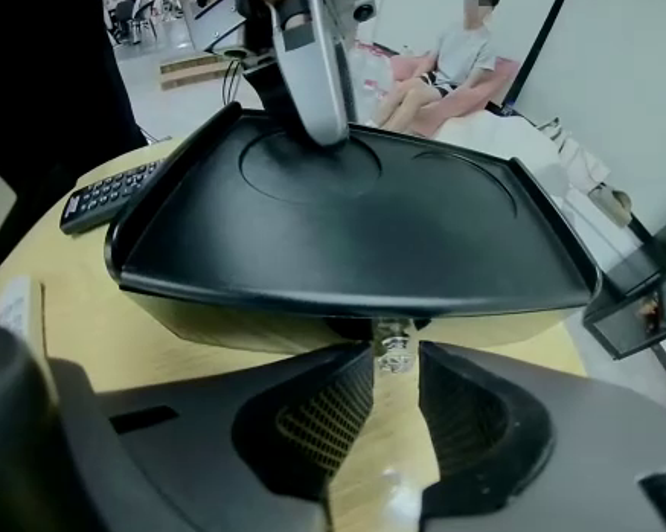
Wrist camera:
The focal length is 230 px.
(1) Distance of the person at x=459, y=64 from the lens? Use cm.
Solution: 91.6 centimeters.
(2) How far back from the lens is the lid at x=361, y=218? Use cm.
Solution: 10.9 centimeters.
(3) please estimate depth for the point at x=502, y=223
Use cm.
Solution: 11.1 centimeters.
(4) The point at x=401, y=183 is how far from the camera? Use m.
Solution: 0.124 meters.
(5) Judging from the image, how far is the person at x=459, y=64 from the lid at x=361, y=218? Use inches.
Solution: 62.9 inches.
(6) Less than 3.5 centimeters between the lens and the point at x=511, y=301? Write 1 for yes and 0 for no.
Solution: 0
